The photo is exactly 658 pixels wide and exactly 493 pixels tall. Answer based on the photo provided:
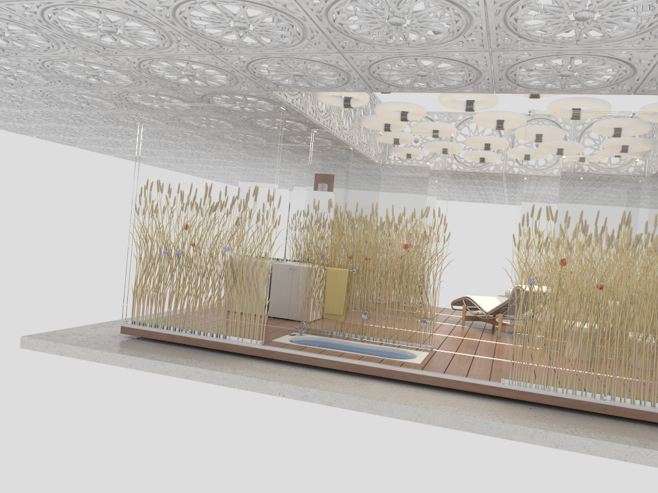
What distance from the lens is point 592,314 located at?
5.17 meters

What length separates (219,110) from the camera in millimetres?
6352

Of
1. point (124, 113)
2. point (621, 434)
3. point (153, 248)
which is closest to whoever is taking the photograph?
point (621, 434)

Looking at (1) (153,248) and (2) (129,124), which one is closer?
(1) (153,248)

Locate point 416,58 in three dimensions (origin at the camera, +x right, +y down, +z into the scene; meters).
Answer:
(0.73, -1.58, 4.81)

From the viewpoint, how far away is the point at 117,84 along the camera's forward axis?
6.65 metres

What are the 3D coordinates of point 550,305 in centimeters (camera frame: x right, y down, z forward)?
(205, 54, 528)

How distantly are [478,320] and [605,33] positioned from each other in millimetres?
6113

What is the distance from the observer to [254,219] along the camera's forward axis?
6.21 metres

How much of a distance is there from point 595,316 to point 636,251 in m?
0.67

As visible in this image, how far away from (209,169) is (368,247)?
2.16m

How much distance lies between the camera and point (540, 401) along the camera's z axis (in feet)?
17.4

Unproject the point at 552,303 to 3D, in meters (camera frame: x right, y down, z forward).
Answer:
(2.07, 0.53, 5.27)

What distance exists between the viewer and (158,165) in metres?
6.59

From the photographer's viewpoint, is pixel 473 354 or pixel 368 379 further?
pixel 473 354

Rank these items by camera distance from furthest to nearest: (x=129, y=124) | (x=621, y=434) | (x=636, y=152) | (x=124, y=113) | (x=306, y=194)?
(x=129, y=124), (x=124, y=113), (x=306, y=194), (x=636, y=152), (x=621, y=434)

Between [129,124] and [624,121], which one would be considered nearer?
[624,121]

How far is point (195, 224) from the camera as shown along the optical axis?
21.1 ft

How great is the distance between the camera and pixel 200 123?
6.42 m

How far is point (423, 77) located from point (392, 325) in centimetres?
306

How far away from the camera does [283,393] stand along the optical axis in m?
5.35

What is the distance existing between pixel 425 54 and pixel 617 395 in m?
3.44

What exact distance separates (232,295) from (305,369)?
1.14 metres
